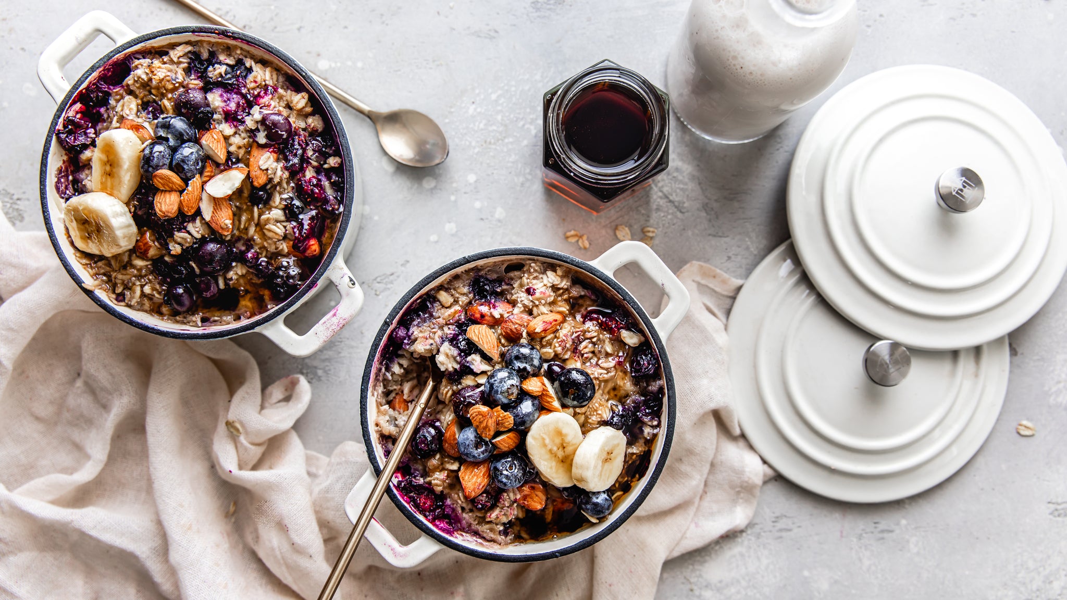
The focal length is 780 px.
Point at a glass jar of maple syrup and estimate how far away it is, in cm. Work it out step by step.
Position in the image: (604, 136)
Edge pixels: (579, 205), (628, 69)
Span in pixels = sqrt((628 - 579)**2 + (205 - 69)**2) = 145 px
Physical span ~ 6.4 cm
Distance from the camera = focal length * physical span / span in pixels = 780 * 6.4 / 145 = 34.4 cm
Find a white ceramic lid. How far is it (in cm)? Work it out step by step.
Position in the image: (841, 398)
Edge pixels: (730, 336), (973, 454)
Span in pixels = sqrt((973 - 730)**2 + (454 - 336)**2) = 270 px
Physical span ~ 12.8 cm
Distance from the camera = focal length * physical span / span in pixels = 780 * 12.8 / 270 = 37.0 cm
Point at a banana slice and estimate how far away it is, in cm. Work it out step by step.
Position in the image: (554, 446)
Edge pixels: (554, 412), (554, 485)
Span in pixels = 485 - 412 = 73 px
Physical span ~ 2.7 cm
Distance from the camera = focal length * physical span / span in pixels = 780 * 2.7 / 73 = 28.8 cm
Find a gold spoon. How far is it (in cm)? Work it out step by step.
Position in the image: (379, 487)
Edge pixels: (323, 598), (436, 370)
Span in pixels = sqrt((436 - 323)**2 + (598 - 370)**2) = 254 px
Physical span ~ 9.3 cm
Distance from the camera = focal length * physical span / span in pixels = 780 * 9.3 / 254 = 28.6 cm
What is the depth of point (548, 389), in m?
0.296
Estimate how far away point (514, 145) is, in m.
0.380
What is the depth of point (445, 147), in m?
0.374
